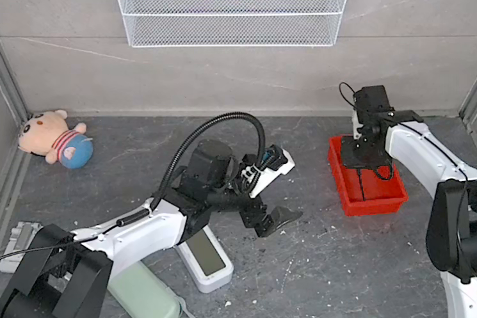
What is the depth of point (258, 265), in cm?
96.3
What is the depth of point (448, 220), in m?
0.61
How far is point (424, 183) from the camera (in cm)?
70.1
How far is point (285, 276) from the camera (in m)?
0.94
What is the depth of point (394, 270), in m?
0.95
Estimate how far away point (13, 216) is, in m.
1.04
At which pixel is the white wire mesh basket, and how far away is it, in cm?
(159, 10), 90.2 cm
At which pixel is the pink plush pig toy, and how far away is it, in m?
(50, 135), 1.090 m
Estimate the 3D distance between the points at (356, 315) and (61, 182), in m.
0.71
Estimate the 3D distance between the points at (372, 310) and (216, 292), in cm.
30.5
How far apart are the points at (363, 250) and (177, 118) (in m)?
0.57
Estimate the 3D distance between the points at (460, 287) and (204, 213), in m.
0.37
